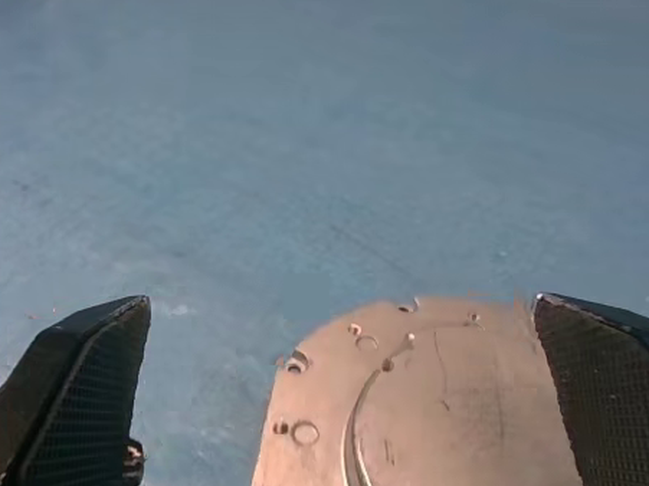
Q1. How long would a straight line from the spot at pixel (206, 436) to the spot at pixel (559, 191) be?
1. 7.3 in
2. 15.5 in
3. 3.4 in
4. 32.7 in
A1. 1

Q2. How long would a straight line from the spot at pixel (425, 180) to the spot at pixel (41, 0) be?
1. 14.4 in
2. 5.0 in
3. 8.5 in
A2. 1

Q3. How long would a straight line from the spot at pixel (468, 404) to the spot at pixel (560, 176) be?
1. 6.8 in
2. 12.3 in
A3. 1

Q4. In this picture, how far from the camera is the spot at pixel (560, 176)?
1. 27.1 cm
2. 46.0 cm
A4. 1

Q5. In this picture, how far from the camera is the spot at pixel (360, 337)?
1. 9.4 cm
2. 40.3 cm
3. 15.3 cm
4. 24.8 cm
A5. 3

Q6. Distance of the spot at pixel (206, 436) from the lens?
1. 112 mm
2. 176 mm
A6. 2

